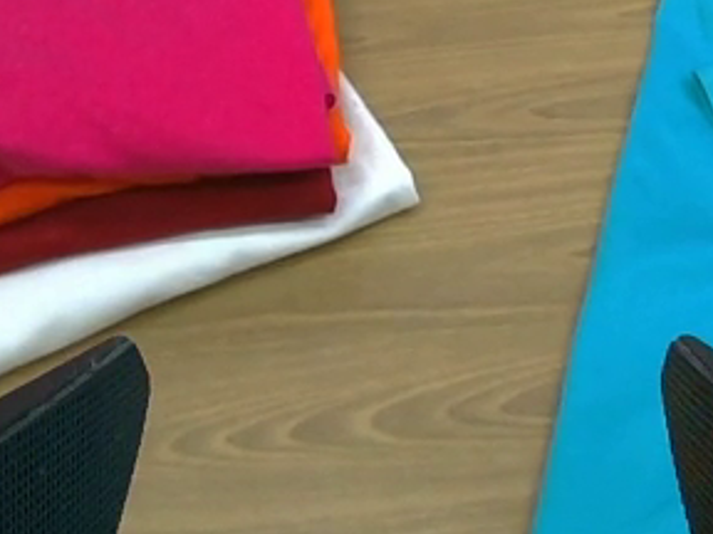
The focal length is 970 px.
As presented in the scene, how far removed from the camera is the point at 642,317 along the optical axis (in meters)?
0.432

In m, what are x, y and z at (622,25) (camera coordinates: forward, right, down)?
(0.546, 0.154, -0.140)

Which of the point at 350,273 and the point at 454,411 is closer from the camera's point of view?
the point at 454,411

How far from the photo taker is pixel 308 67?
0.438 meters

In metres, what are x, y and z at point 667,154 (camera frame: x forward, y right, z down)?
(0.483, 0.159, -0.058)

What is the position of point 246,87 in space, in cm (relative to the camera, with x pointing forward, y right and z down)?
(42.7, -4.7, -7.9)

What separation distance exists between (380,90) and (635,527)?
27.2cm

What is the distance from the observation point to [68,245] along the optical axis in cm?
44.4

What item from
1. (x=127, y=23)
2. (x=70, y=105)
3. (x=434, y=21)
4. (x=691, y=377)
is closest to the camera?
(x=691, y=377)

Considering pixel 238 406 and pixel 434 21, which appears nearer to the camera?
pixel 238 406

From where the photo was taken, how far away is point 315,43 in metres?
0.454

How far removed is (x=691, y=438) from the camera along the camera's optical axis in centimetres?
13.5

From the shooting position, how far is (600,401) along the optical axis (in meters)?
0.413

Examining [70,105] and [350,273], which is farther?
[350,273]

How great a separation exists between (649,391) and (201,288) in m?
0.211

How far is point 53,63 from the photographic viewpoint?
1.386 feet

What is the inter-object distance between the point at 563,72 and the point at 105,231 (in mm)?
259

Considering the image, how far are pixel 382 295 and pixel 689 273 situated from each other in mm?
144

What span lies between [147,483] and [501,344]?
165 millimetres

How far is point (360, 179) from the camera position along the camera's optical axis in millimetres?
471

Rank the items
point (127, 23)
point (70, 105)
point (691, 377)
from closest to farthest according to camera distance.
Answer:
point (691, 377) → point (70, 105) → point (127, 23)

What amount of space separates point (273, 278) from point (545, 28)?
22.1cm

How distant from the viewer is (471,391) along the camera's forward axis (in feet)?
1.408
